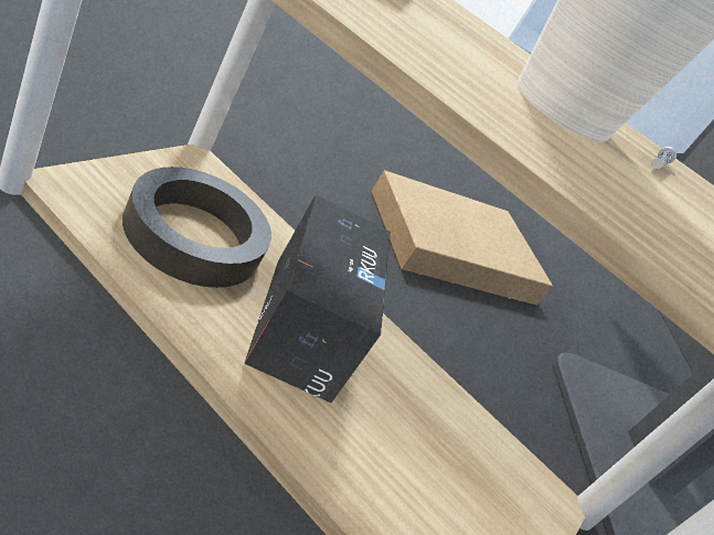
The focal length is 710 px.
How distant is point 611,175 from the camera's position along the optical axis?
0.339m

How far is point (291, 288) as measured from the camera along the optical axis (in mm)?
423

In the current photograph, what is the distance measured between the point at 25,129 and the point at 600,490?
1.509ft

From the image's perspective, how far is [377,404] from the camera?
49.1 centimetres

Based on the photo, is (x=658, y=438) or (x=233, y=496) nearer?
(x=233, y=496)

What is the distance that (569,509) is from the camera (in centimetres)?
50.8

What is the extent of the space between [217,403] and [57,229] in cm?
16.8

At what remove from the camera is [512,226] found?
785mm

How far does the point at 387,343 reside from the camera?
1.796 feet

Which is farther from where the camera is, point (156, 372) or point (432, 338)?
point (432, 338)

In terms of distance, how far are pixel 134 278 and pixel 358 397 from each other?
17.1cm

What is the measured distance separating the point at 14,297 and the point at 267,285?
177 millimetres

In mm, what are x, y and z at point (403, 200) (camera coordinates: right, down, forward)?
(46, -67, 705)

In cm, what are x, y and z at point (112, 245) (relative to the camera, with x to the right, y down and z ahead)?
(-16.8, -1.5, 47.8)

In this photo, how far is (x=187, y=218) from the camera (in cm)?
54.1

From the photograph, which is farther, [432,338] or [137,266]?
[432,338]

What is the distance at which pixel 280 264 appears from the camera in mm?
525

